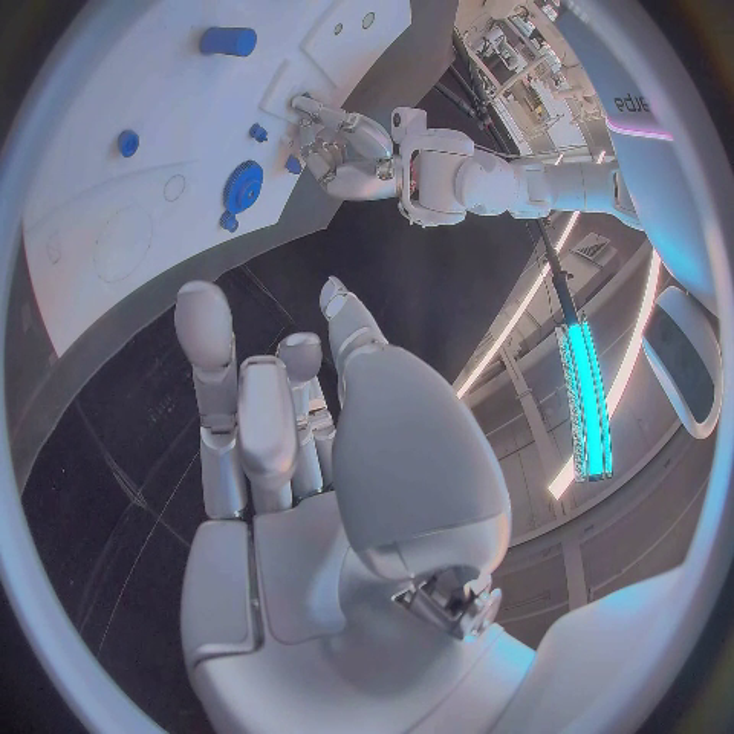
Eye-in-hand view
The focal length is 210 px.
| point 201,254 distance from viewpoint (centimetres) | 22.8 |
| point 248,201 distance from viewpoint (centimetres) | 21.8 |
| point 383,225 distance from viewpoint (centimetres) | 95.3 |
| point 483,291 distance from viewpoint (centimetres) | 115.1 |
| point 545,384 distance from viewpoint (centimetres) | 203.7 |
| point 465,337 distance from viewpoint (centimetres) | 122.8 |
